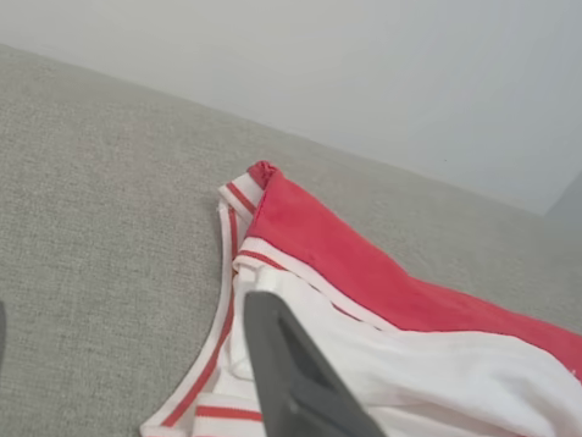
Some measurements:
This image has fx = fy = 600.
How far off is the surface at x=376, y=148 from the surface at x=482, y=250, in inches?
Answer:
I get 14 inches.
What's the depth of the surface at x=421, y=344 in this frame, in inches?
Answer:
11 inches, roughly.
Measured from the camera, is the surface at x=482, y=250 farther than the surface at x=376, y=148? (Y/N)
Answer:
N.
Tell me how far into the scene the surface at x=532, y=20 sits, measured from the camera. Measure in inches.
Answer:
27 inches.
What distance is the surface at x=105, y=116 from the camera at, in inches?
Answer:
14 inches.
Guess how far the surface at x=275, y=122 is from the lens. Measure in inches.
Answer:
Roughly 28 inches from the viewpoint.
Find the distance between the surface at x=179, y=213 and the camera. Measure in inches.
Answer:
Estimated at 12 inches.
